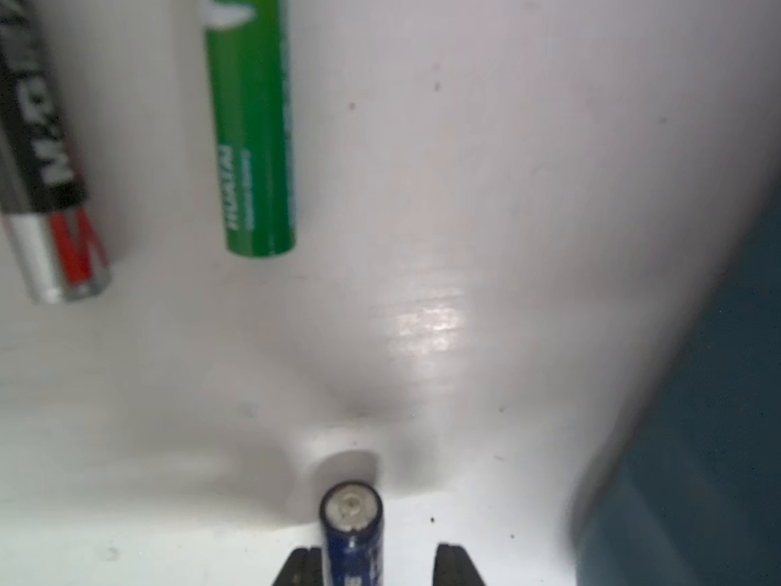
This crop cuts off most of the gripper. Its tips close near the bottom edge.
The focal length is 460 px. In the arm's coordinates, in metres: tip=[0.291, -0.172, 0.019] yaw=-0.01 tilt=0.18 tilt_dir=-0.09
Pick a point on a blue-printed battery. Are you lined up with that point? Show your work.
Blue-printed battery: at (350, 503)
Going straight down, the gripper lands at: (383, 562)
Gap right in the image ≈ -0.006 m
Gap up in the image ≈ 0.012 m
Image right, in the arm's axes = (cos(yaw), sin(yaw)) = (cos(-0.01), sin(-0.01)) = (1.000, -0.010)
Image up, in the arm's axes = (-sin(yaw), cos(yaw)) = (0.010, 1.000)
Move = gap right × image right + gap up × image up = -0.006 × (1.000, -0.010) + 0.012 × (0.010, 1.000) = (-0.006, 0.012) m
Goal = tip + move = (0.291, -0.172) + (-0.006, 0.012) = (0.285, -0.160) m
Distance to move = √((-0.006)² + 0.012²) = 0.013 m
Lined up (within 0.02 m)? 0.013 < 0.02, so yes
